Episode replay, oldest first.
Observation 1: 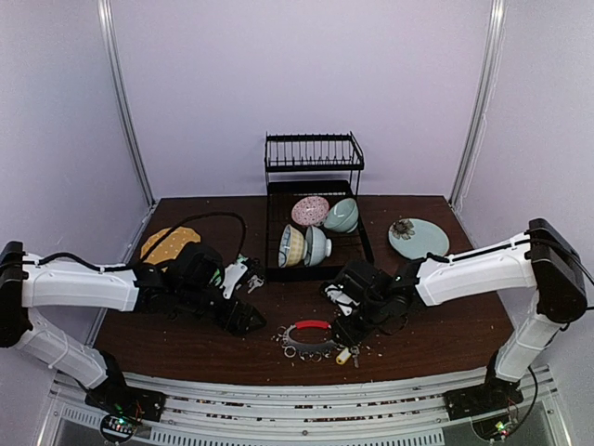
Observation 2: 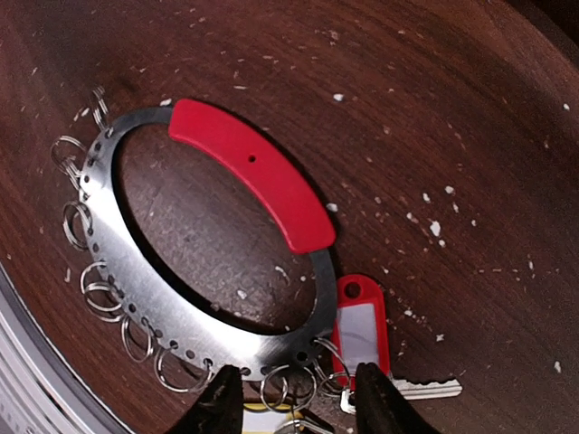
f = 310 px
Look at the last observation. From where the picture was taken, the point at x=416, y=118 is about 10.6 centimetres away.
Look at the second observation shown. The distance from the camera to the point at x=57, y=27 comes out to 12.8 centimetres.
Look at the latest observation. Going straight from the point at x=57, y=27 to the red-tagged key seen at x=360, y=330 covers 23.7 centimetres.
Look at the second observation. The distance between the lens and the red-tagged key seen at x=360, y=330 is 10.8 centimetres.
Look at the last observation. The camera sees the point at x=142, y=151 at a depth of 12.0 centimetres.
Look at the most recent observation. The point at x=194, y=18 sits 11.6 centimetres from the camera.
